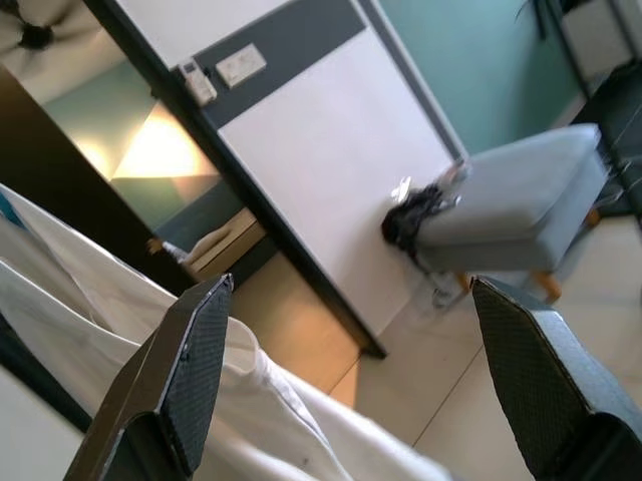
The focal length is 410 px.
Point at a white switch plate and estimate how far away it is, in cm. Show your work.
Pixel: (239, 65)
Edges: (233, 53), (248, 77)
Apparent size = √((248 − 233)² + (77 − 53)²) = 28 px
Actual size ≈ 8.0 cm
Depth = focal length × actual size / apparent size = 410 × 8.0 / 28 = 117.1 cm
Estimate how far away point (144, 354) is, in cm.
7.8
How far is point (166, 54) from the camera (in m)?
1.124
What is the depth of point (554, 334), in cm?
8.1
